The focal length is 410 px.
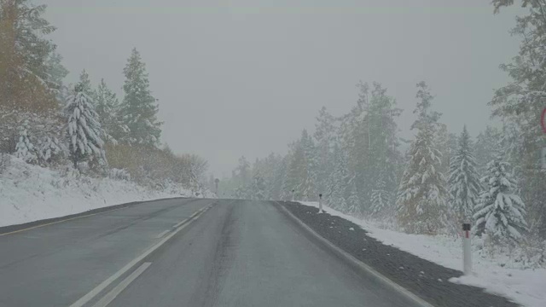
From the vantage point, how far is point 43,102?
19.0 meters

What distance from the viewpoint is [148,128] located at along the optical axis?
47250 mm

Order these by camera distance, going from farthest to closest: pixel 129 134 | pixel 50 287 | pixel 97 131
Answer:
pixel 129 134 → pixel 97 131 → pixel 50 287

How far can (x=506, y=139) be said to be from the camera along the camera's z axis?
23734 millimetres

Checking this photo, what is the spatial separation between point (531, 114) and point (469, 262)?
1936cm

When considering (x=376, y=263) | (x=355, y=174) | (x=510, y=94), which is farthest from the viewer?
(x=355, y=174)

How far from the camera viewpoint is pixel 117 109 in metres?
50.1

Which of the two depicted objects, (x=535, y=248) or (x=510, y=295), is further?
(x=535, y=248)

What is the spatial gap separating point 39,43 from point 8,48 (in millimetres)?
9299

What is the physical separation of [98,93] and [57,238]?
129 feet

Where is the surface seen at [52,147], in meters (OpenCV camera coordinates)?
(-11.98, -0.30, 22.27)

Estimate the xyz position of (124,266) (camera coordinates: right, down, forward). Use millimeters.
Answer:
(-2637, 2002, 7258)

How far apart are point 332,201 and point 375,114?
15408mm

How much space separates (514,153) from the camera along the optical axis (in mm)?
21172

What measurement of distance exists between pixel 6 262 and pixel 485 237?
52.5 feet

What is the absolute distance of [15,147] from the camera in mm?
20328

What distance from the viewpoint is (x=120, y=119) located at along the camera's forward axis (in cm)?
4762

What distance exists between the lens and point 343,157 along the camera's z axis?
6612cm

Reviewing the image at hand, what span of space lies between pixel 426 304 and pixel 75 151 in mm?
21970

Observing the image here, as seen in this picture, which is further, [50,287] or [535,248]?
[535,248]

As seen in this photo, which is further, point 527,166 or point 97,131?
point 97,131

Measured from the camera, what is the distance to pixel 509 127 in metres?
23.0

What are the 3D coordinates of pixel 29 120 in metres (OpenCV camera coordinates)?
(-11.99, -1.62, 20.17)
